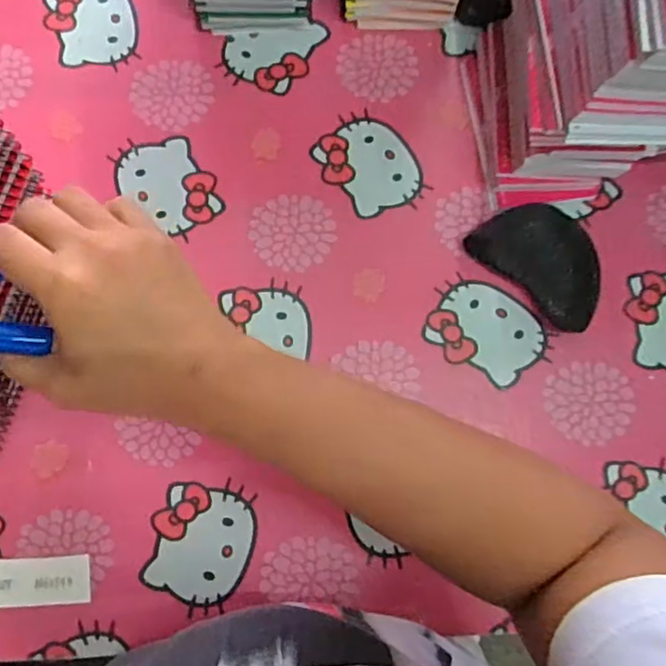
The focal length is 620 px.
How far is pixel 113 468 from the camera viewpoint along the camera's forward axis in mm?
434

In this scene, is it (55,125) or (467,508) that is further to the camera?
(55,125)

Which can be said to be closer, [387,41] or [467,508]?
[467,508]

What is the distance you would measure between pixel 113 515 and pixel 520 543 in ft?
0.897

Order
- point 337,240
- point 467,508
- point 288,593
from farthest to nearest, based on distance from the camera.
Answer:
point 337,240, point 288,593, point 467,508

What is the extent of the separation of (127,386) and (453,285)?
0.312 metres

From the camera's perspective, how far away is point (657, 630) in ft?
0.845

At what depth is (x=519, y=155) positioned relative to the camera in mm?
492

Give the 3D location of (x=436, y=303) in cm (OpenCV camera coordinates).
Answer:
(7.7, -2.3, 49.6)

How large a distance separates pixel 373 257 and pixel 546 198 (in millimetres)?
139

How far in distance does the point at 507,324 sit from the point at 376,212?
0.436 ft

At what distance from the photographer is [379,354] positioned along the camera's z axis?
48.3cm

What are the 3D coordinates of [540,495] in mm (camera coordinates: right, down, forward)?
(96, 77, 314)

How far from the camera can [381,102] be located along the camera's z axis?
523mm

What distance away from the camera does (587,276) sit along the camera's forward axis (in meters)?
0.493

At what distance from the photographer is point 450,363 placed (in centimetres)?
48.9

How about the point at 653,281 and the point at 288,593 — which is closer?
the point at 288,593

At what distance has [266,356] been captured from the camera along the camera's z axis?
27.7cm

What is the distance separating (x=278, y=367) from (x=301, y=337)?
0.198 metres

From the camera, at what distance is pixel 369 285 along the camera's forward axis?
0.491 m

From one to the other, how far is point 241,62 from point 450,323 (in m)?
0.272

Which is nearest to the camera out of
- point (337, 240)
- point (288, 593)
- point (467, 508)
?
point (467, 508)

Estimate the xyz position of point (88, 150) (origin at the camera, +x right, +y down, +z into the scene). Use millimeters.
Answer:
(-196, -147, 472)
